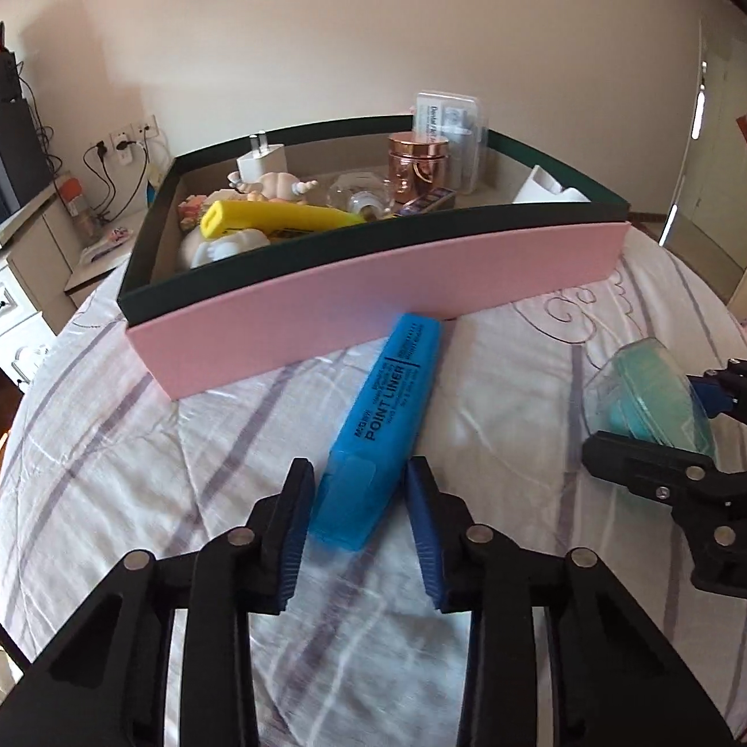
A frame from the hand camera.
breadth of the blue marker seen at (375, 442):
2.5 cm
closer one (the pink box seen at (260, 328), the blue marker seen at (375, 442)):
the blue marker
